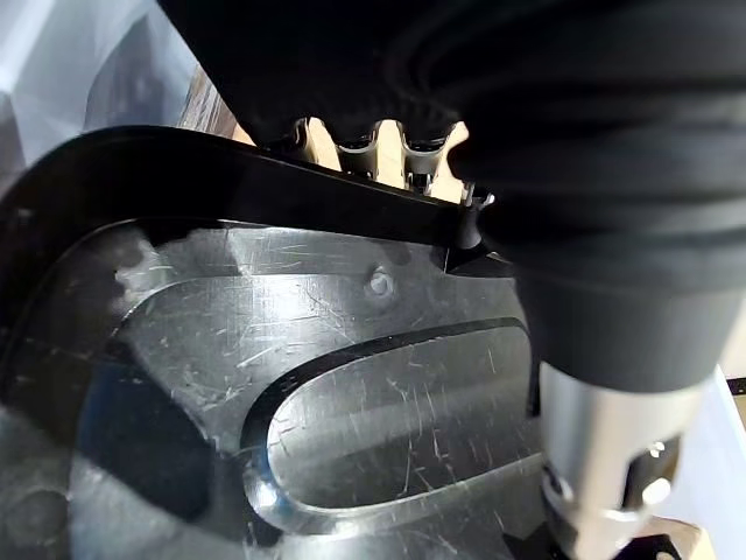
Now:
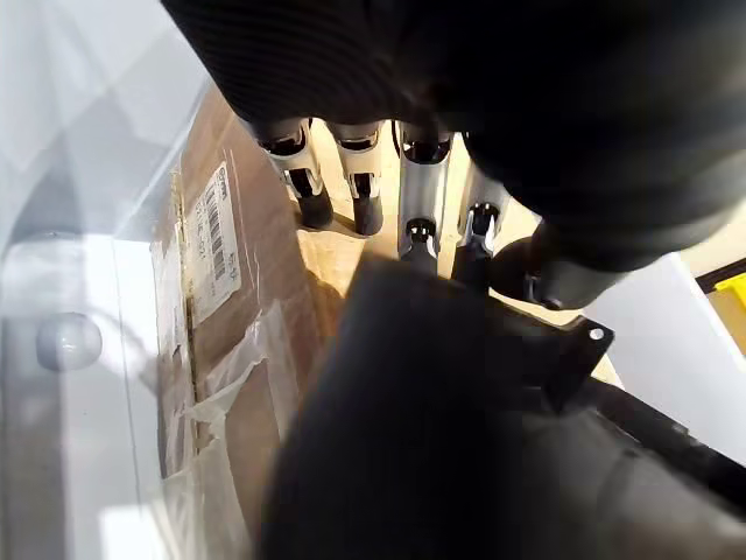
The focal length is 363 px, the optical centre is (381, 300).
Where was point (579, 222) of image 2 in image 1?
on the gripper
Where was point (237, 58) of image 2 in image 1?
on the gripper
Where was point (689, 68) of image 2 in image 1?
on the gripper
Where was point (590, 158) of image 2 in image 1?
on the gripper
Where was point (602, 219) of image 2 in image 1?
on the gripper
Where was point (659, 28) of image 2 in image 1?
on the gripper
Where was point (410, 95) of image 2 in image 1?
on the gripper
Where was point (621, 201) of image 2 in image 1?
on the gripper
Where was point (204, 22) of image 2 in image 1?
on the gripper
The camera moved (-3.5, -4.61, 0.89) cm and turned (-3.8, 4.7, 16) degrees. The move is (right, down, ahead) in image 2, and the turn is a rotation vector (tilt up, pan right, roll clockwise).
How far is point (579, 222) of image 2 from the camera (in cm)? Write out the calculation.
Same point in image 1: it moves with the camera, so can't triangulate
Depth ≈ 6.6 cm
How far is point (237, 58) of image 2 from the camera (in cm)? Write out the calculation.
Same point in image 1: it moves with the camera, so can't triangulate
Depth ≈ 7.2 cm
